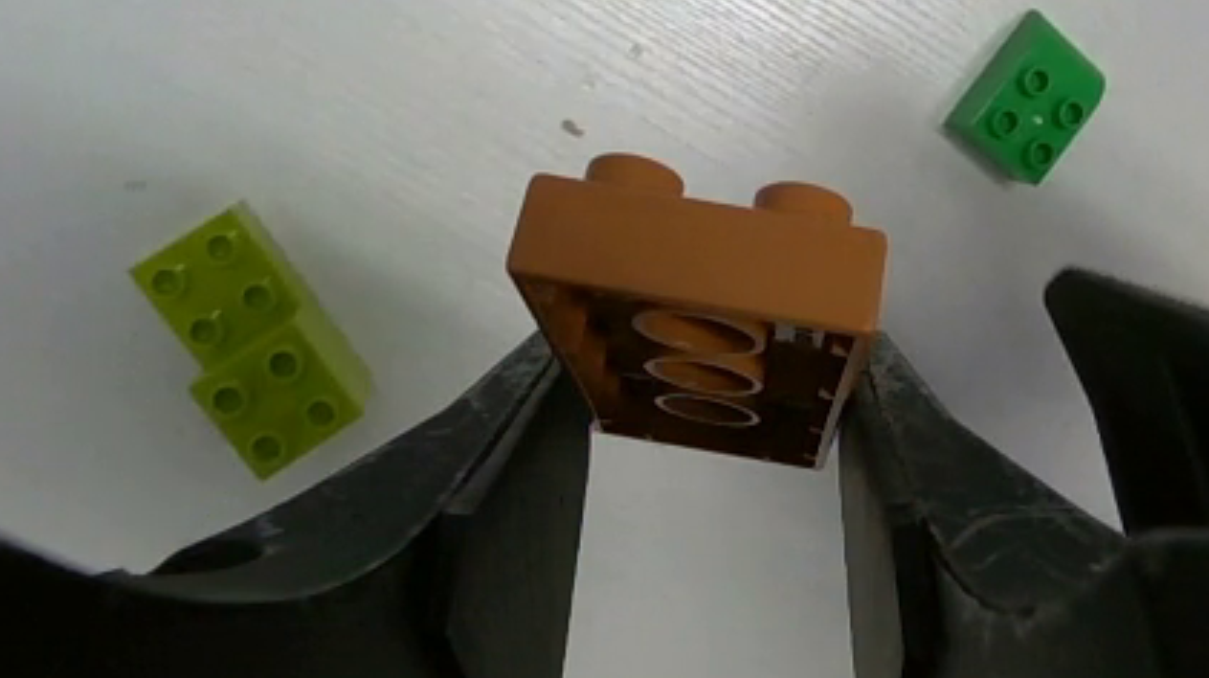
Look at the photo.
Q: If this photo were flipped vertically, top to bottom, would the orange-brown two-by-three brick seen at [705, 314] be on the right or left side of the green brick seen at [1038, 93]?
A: left
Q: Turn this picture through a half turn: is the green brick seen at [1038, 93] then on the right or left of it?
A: left
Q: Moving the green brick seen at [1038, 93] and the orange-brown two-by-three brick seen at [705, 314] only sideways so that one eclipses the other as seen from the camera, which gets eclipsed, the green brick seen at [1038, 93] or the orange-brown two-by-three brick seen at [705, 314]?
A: the green brick
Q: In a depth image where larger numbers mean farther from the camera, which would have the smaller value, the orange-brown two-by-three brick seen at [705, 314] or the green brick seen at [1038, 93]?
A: the orange-brown two-by-three brick
